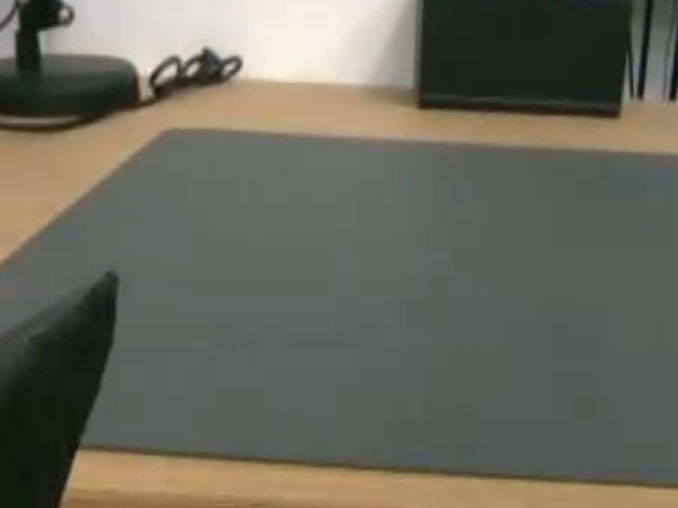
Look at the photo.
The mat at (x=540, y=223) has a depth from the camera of 0.44 meters.
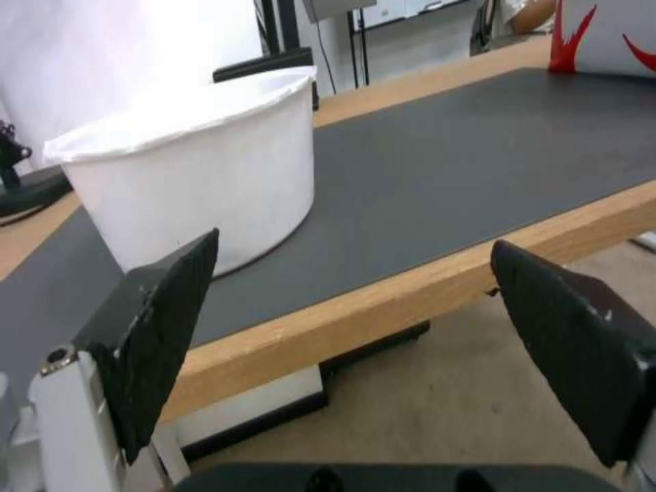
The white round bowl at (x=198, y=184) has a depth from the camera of 0.23 meters.
